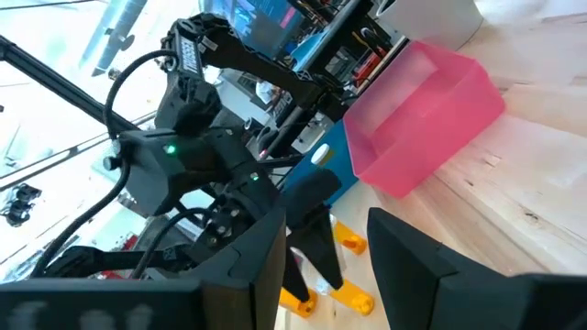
Q: if the hand moves 12 centimeters straight ahead, does it still fall short of the pink tray @ (431,115)
Reply YES or NO.
A: YES.
Q: Determine if the pink tray @ (431,115) is positioned left of the end effector. Reply YES or NO.
A: NO.
